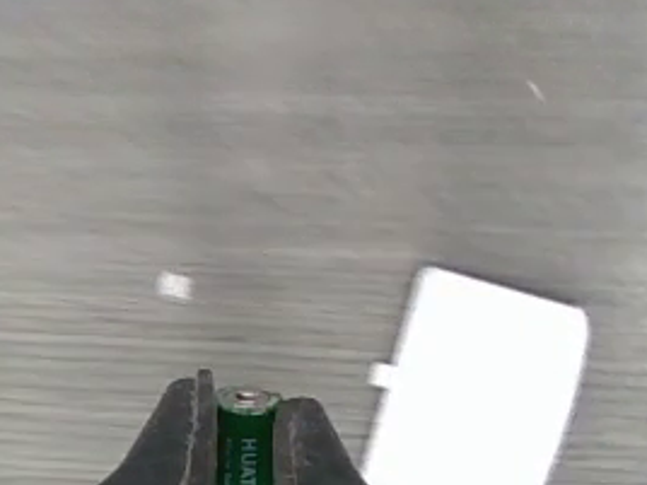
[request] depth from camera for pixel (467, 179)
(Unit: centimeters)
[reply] 20.8 cm
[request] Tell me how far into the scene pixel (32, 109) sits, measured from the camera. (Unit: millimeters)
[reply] 213 mm
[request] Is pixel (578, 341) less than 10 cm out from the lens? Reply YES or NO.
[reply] NO
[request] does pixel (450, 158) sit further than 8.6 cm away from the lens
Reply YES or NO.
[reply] YES
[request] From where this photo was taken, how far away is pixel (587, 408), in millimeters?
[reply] 211 mm
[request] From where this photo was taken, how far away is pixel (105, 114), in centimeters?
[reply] 21.2 cm
